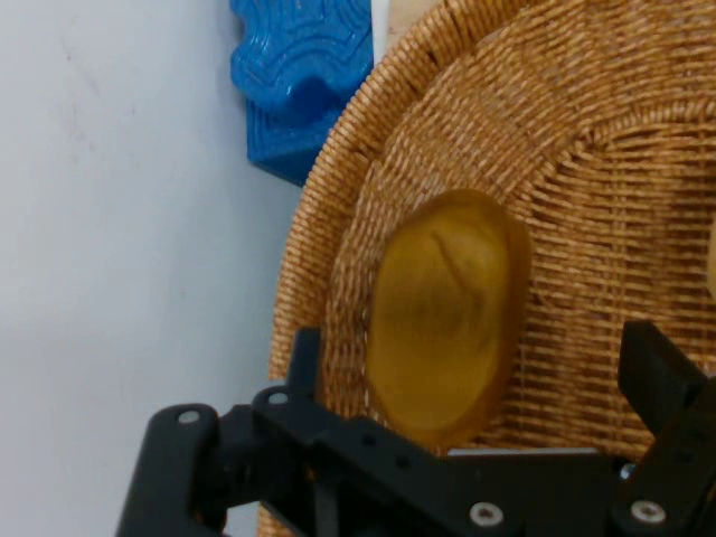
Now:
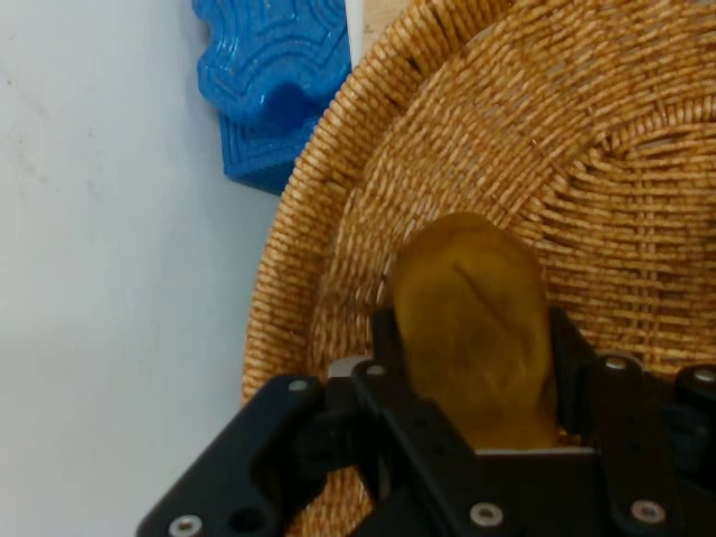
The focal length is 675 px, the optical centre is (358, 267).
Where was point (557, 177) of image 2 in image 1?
[547, 163]
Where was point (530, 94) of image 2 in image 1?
[528, 91]
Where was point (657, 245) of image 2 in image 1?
[627, 224]
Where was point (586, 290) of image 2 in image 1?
[566, 260]
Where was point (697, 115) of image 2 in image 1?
[666, 116]
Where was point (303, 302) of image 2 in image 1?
[327, 253]
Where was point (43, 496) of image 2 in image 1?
[74, 429]
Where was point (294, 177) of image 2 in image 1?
[328, 145]
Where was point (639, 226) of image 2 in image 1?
[613, 207]
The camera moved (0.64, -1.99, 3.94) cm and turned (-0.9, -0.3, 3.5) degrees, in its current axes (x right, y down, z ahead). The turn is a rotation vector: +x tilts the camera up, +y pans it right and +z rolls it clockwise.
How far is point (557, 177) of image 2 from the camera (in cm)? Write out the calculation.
Same point in image 1: (547, 163)
Lens distortion: small
With the camera's turn undone = (547, 163) rotated by (0.9, 0.3, -3.5) degrees = (544, 140)
Disparity in y = 140 − 177 = -37 px
Pixels from centre = 140 − 267 = -127 px
Depth = (focal length × move down − pixels from centre × move ahead) / disparity = (675 × (-1.99) − (-127) × 3.94) / (-37) = (-1343.25 − (-500.38)) / (-37) = -842.87 / (-37) = 22.8 cm
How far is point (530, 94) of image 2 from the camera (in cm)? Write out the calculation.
Same point in image 1: (528, 91)
Lens distortion: small
With the camera's turn undone = (528, 91) rotated by (0.9, 0.3, -3.5) degrees = (521, 69)
Disparity in y = 69 − 94 = -25 px
Pixels from centre = 69 − 267 = -198 px
Depth = (focal length × move down − pixels from centre × move ahead) / disparity = (675 × (-1.99) − (-198) × 3.94) / (-25) = (-1343.25 − (-780.12)) / (-25) = -563.13 / (-25) = 22.5 cm
